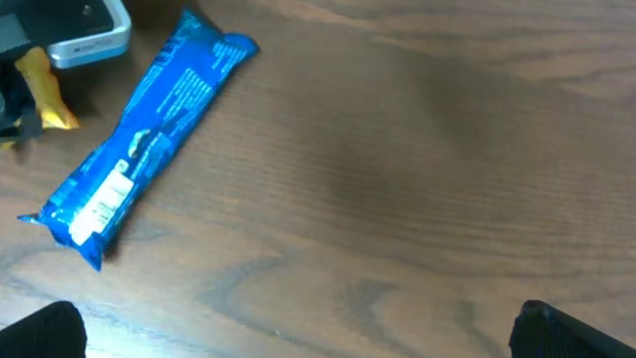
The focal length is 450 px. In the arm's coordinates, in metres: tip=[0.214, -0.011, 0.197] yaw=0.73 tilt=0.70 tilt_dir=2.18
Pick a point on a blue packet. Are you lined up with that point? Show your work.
Blue packet: at (82, 214)
Spot straight below the gripper: (260, 307)
Gap right in the picture ≈ -0.109 m
Gap up in the picture ≈ 0.054 m
Picture right, in the arm's axes = (cos(yaw), sin(yaw)) = (cos(0.73), sin(0.73)) = (0.745, 0.667)
Picture up, in the arm's axes = (-sin(yaw), cos(yaw)) = (-0.667, 0.745)
Move = gap right * picture right + gap up * picture up = -0.109 * (0.745, 0.667) + 0.054 * (-0.667, 0.745) = (-0.117, -0.032) m
New position = tip + move = (0.214, -0.011) + (-0.117, -0.032) = (0.097, -0.043) m
Distance to move = sqrt((-0.117)^2 + (-0.032)^2) = 0.121 m
Lined up (within 0.02 m)? 0.121 >= 0.02, so no
